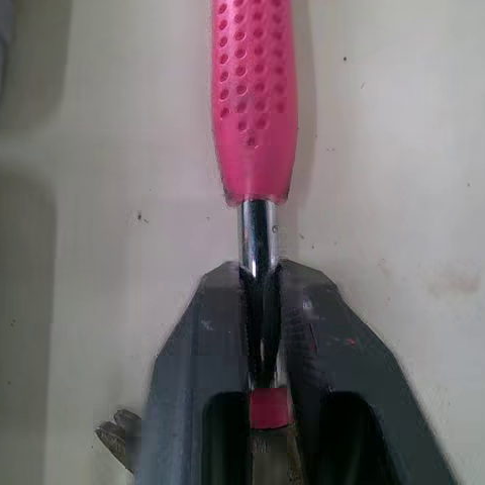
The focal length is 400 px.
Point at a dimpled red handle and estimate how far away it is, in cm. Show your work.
Location: (255, 70)
Opposite edges: (212, 102), (296, 102)
Apparent size = 296 − 212 = 84 px
Real size ≈ 2.1 cm
Depth = focal length × real size / apparent size = 400 × 2.1 / 84 = 10.0 cm
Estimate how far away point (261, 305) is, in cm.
9.2
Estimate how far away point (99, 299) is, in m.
0.102
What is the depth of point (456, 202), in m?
0.105
